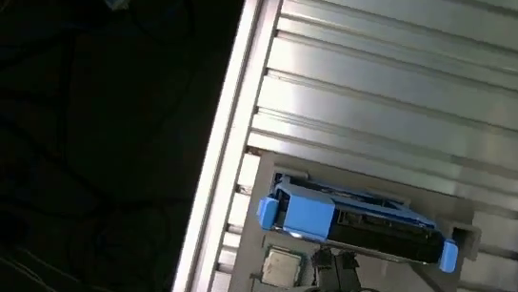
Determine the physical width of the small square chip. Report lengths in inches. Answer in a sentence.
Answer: I'd say 1.4 inches.
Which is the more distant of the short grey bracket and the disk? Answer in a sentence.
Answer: The short grey bracket lies farther out.
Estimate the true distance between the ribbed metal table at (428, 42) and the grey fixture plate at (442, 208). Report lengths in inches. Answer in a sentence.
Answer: My estimate is 6.5 inches.
